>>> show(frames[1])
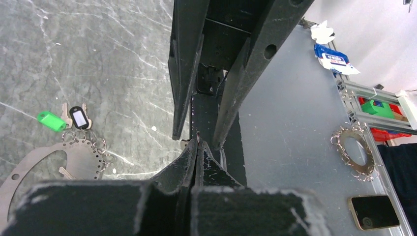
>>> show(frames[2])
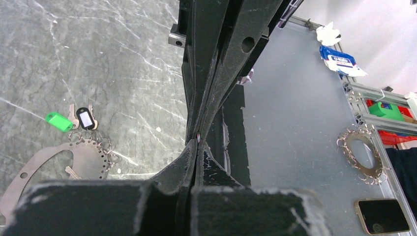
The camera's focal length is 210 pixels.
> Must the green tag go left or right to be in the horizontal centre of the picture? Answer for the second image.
right
